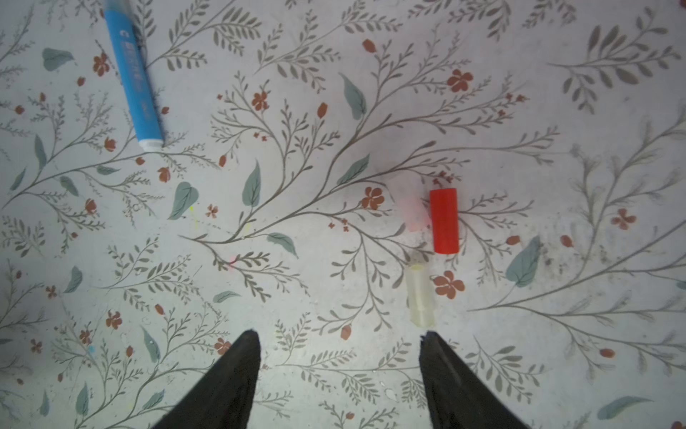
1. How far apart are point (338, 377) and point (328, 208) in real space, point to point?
Roughly 12.0cm.
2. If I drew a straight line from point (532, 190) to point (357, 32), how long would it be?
Roughly 15.2cm.
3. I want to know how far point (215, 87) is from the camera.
Roughly 18.2cm.
